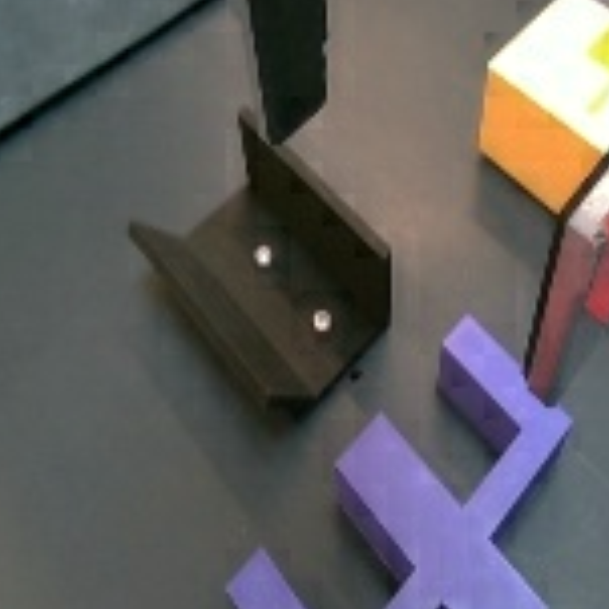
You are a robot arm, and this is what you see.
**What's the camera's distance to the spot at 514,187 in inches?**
15.6

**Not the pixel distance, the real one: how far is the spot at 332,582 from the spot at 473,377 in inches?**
4.0

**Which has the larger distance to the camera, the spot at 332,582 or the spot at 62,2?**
spot at 62,2

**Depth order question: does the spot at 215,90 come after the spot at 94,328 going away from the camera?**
Yes

